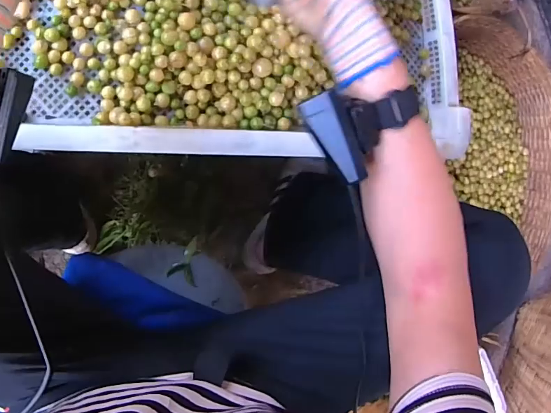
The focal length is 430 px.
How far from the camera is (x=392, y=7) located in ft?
1.695

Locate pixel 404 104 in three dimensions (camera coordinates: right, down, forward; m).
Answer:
(0.103, -0.071, 0.316)

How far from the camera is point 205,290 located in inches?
23.43

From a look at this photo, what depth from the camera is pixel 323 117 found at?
12.14 inches

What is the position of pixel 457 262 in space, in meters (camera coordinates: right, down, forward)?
(0.149, 0.048, 0.323)

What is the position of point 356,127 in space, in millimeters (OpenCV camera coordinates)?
(60, -53, 307)

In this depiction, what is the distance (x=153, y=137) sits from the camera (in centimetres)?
40.0

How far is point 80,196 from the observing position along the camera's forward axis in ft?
2.048

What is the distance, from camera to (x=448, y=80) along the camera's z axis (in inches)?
20.74

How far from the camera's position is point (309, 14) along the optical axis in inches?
12.15

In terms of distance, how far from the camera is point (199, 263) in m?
0.595

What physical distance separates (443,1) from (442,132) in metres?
0.171

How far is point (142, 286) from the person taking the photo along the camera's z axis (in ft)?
1.711
